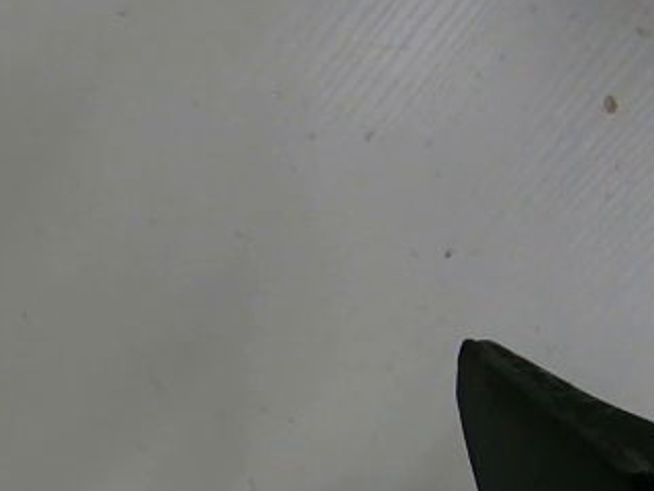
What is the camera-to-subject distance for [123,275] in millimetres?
297

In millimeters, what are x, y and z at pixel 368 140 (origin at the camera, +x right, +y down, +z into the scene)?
(14, -36, 283)

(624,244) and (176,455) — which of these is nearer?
(624,244)

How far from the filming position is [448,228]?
28.0 cm

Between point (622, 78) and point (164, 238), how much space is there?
0.166 metres

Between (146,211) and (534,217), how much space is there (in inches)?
5.43

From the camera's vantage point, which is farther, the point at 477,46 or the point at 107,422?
the point at 107,422

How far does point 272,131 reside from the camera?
0.287 m

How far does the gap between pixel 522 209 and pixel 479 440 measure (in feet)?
0.490

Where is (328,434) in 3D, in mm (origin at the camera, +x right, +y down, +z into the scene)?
(0, 68, 289)

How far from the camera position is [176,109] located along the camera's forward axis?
0.292 metres

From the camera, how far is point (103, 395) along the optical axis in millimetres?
300

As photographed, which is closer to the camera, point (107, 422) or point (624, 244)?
point (624, 244)

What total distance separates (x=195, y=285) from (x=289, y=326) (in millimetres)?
38

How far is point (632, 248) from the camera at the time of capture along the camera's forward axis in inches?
10.74

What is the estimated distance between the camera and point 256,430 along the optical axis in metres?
0.292

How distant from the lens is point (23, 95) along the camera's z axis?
29.9cm

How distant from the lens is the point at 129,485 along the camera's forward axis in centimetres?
30.0

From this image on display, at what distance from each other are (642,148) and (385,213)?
85mm

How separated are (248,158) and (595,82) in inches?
4.68

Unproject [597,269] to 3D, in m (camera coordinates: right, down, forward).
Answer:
(0.089, 0.008, 0.274)
